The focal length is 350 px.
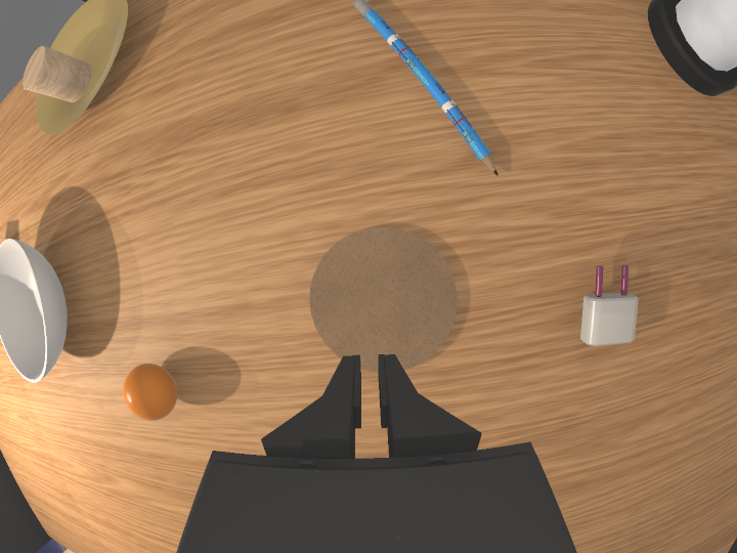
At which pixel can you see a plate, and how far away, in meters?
(90, 46), 0.209 meters

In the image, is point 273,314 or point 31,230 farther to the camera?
point 31,230

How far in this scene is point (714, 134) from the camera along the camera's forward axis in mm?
150

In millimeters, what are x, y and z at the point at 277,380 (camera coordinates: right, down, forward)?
(-60, 68, 218)

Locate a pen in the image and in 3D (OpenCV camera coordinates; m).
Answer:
(429,83), at (0.034, -0.109, 0.175)

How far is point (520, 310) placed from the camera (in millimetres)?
190

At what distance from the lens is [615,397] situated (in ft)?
0.611

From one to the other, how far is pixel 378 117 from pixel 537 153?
9.5cm

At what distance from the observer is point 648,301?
0.176 meters

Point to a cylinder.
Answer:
(56, 75)

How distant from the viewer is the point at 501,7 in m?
0.167

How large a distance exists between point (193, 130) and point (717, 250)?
1.253 ft

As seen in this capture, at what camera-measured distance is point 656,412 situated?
0.596 ft

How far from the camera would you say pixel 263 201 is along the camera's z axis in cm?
20.5

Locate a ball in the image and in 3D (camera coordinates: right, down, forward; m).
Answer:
(149, 391), at (-0.149, 0.078, 0.197)

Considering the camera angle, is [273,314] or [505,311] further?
[273,314]

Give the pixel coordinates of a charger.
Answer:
[609,313]

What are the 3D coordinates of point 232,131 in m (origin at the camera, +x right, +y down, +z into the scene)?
(-0.088, -0.094, 0.203)

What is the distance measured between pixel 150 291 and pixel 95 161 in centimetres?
13.0

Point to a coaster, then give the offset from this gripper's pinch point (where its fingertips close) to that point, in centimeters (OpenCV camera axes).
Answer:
(383, 297), offset (0.8, -2.4, 5.9)

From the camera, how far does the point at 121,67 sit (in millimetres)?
210

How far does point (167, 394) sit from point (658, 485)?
400mm
